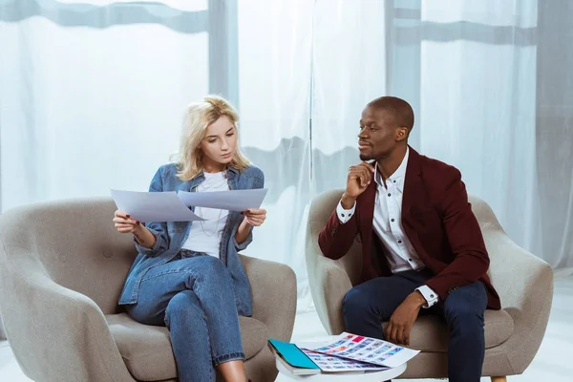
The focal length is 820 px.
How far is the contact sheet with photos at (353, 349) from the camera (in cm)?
209.0
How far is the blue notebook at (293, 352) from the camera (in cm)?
203.5
